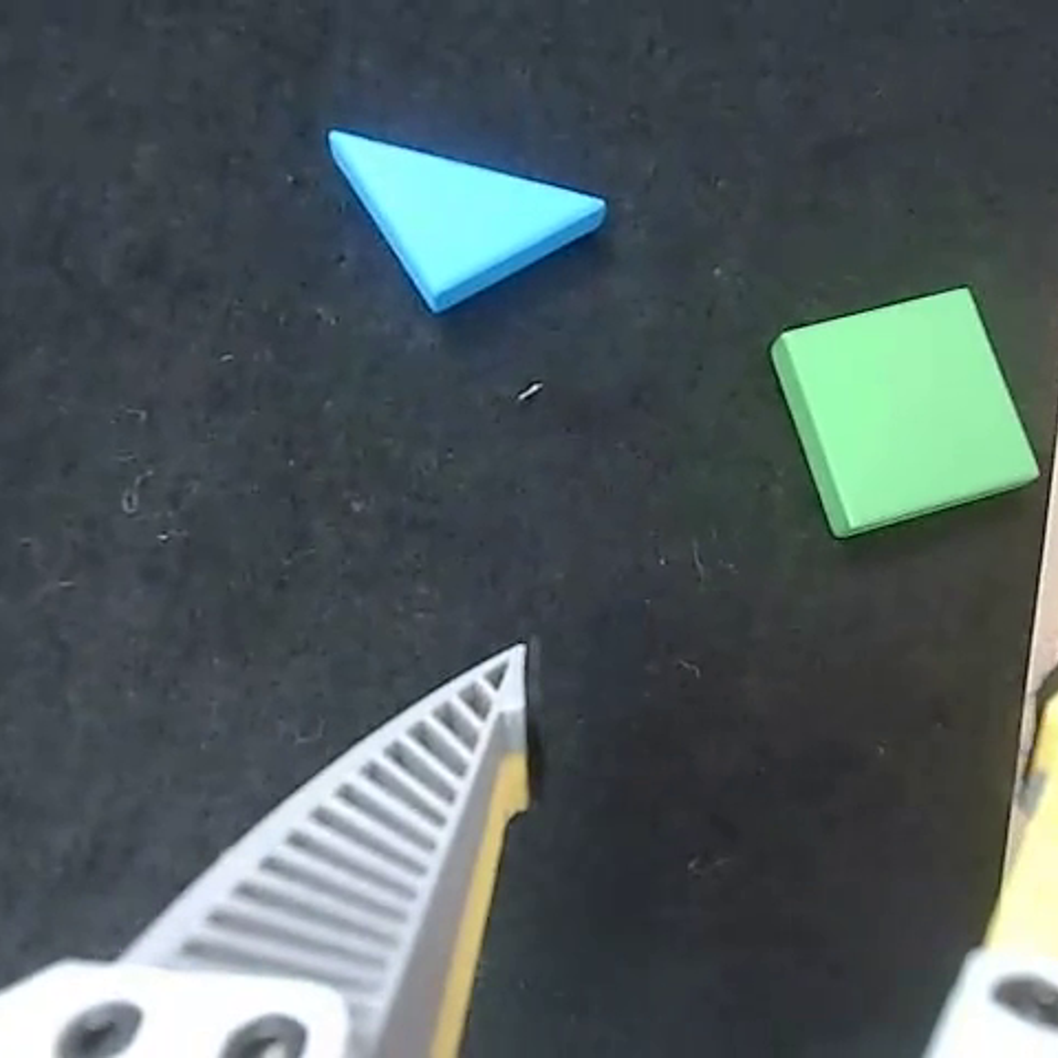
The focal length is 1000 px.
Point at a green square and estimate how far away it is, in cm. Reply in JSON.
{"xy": [907, 419], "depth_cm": 16.6}
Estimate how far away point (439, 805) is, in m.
0.10
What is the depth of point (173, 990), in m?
0.07
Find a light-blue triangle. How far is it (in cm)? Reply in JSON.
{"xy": [461, 225], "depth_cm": 16.7}
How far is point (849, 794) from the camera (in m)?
0.16
